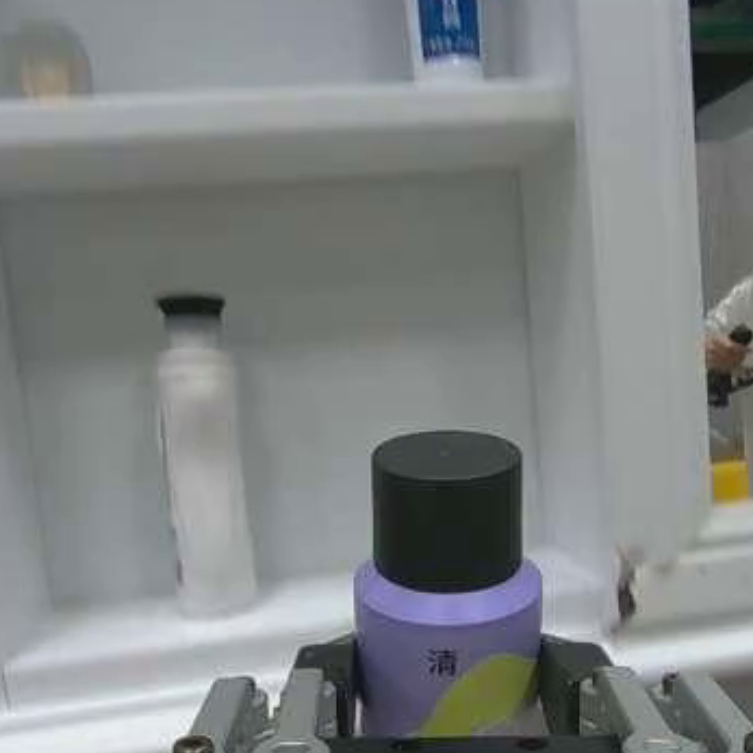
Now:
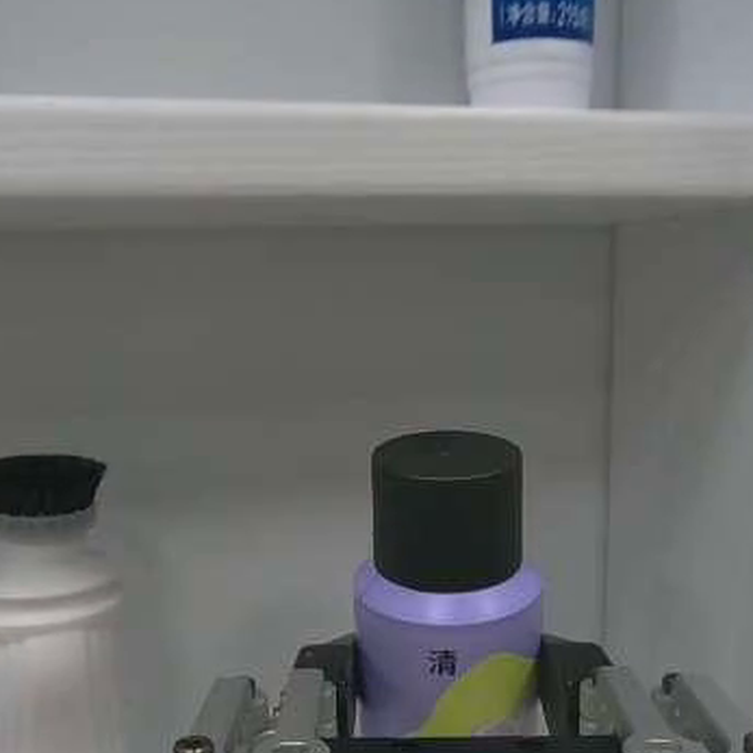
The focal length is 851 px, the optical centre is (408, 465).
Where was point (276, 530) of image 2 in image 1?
[319, 359]
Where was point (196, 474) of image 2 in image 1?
[271, 324]
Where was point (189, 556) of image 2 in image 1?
[268, 375]
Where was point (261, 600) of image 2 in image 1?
[312, 403]
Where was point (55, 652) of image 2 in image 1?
[200, 386]
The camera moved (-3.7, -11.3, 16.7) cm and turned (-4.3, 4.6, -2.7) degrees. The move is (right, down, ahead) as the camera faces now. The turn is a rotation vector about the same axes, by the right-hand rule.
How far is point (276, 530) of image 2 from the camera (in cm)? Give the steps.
Match in image 1: (319, 359)
Lens distortion: small
With the camera's turn undone = (319, 359) rotated by (4.3, -4.6, 2.7) degrees = (254, 286)
Shift in y = 286 - 530 = -244 px
Pixels from centre = 286 - 465 = -179 px
Depth = (focal length × move down - pixels from centre × move ahead) / shift = (851 × (-11.3) - (-179) × 16.7) / (-244) = (-9616.3 - (-2989.3)) / (-244) = -6627 / (-244) = 27.2 cm
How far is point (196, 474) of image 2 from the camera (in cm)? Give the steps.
Match in image 1: (271, 324)
Lens distortion: small
With the camera's turn undone = (271, 324) rotated by (4.3, -4.6, 2.7) degrees = (206, 246)
Shift in y = 246 - 474 = -228 px
Pixels from centre = 246 - 465 = -219 px
Depth = (focal length × move down - pixels from centre × move ahead) / shift = (851 × (-11.3) - (-219) × 16.7) / (-228) = (-9616.3 - (-3657.3)) / (-228) = -5959 / (-228) = 26.1 cm
